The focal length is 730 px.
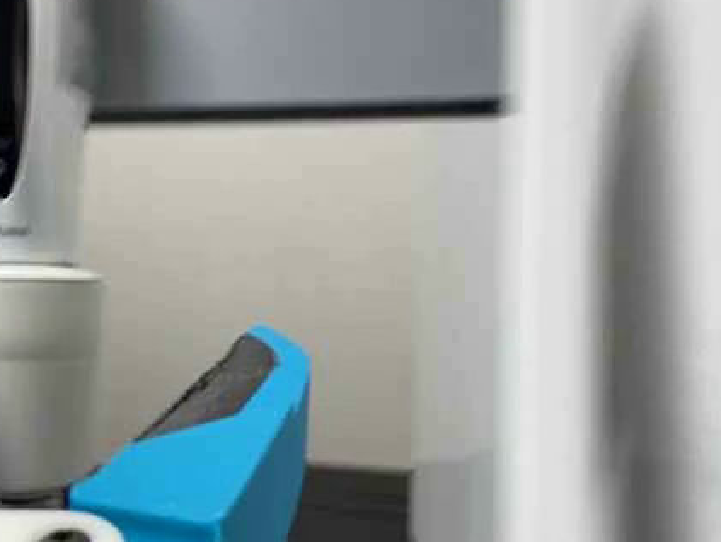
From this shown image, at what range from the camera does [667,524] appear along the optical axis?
0.20 m

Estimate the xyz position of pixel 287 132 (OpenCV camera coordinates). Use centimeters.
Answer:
(-7.1, -13.4, 69.8)

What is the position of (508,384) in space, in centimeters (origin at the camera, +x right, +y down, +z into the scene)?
(3.5, 2.7, 17.5)

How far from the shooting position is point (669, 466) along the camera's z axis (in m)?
0.20

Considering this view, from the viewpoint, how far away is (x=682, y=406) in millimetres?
195

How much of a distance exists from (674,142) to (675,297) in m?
0.04

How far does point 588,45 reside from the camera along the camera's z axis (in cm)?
17.1

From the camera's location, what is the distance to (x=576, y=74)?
0.17m

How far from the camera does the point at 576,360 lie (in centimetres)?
17.1

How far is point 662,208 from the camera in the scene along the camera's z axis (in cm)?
19.3

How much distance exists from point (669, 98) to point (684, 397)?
0.08 metres

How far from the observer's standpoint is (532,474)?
172 millimetres

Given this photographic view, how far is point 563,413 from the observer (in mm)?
171

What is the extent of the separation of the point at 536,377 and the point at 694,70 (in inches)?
3.31

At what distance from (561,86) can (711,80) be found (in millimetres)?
39

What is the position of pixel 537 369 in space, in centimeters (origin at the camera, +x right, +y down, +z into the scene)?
(4.0, 2.2, 17.1)
